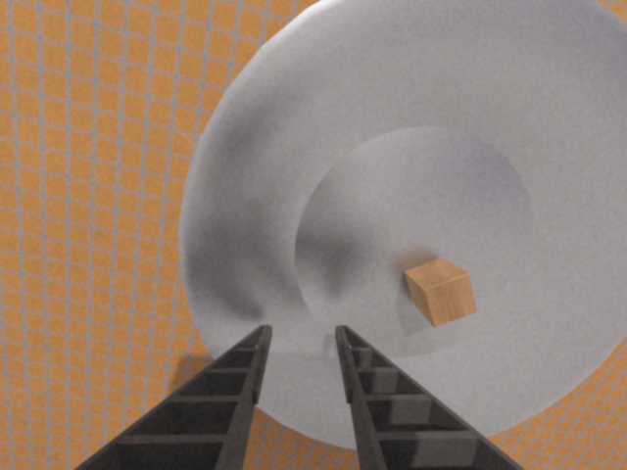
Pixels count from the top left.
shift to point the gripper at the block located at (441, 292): Right by 0.053 meters and up by 0.018 meters
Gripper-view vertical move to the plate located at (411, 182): Up
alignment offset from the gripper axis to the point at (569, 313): Right by 0.120 meters and up by 0.000 meters
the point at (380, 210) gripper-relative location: Right by 0.033 meters, up by 0.047 meters and forward by 0.015 meters
